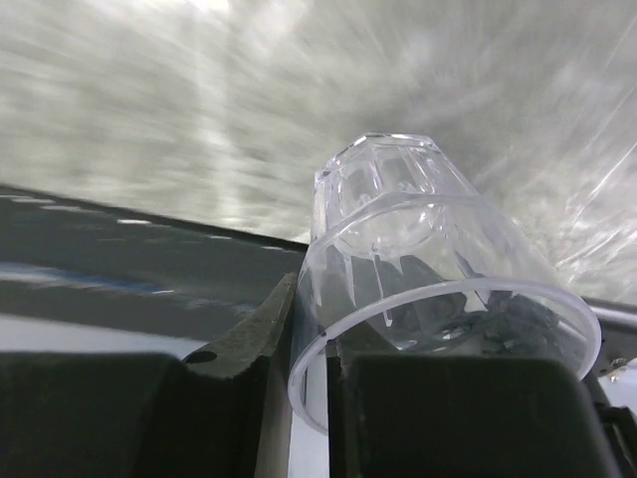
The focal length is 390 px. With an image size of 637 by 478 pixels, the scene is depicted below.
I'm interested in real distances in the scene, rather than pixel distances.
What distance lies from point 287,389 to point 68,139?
0.161 m

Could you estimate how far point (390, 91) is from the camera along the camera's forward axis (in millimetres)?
170

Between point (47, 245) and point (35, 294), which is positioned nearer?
point (47, 245)

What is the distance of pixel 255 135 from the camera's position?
0.184 meters

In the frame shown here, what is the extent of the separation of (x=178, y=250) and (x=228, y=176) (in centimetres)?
6.4

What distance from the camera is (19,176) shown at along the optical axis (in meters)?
0.197

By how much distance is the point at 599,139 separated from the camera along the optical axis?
0.189 meters

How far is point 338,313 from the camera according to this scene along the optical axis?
0.104 meters

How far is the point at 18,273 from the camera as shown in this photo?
24.2cm

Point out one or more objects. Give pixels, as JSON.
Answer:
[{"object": "clear glass cup", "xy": [418, 249]}]

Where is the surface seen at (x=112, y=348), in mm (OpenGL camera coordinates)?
(-167, -87, -305)

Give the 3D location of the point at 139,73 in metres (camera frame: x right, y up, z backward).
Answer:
(-0.078, 0.068, -0.162)

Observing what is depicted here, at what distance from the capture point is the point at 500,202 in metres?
0.215

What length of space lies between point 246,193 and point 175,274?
0.266 feet

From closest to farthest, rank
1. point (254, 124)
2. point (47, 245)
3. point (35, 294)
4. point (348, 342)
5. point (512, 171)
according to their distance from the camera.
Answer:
point (348, 342) → point (254, 124) → point (512, 171) → point (47, 245) → point (35, 294)

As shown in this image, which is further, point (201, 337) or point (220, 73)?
point (201, 337)

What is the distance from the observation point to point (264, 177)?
20.1 centimetres

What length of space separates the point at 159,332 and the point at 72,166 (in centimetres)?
14.3
